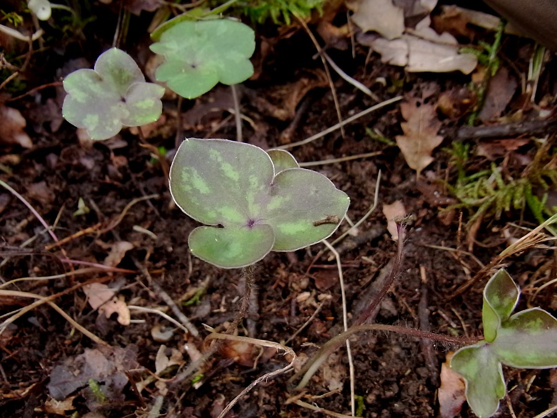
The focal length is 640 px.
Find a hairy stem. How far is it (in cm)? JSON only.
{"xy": [368, 327], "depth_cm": 16.6}
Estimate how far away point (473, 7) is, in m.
0.229
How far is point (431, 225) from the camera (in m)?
0.211
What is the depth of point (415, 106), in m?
0.227
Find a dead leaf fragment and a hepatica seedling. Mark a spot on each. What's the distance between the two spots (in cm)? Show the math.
Dead leaf fragment: at (423, 51), depth ≈ 22.9 cm
Hepatica seedling: at (250, 200), depth ≈ 16.9 cm
Difference across the image ≈ 8.0 cm
Depth difference = 22.9 - 16.9 = 6.0 cm
Straight-line distance = √(difference across the image² + depth difference²) = √(8.0² + 6.0²) = 10.0 cm
